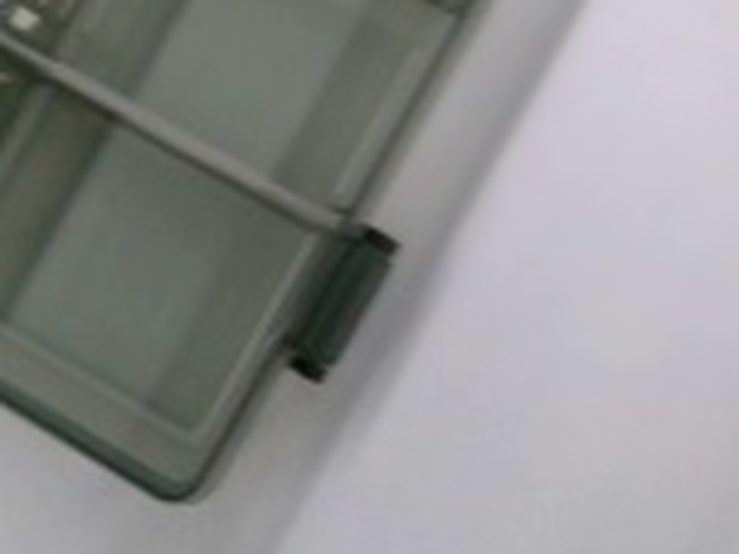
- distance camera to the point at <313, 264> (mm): 161
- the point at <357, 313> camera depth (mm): 171
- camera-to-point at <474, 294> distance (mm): 202
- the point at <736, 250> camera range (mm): 204
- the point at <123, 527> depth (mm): 199
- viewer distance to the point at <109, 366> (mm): 199
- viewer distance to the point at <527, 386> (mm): 203
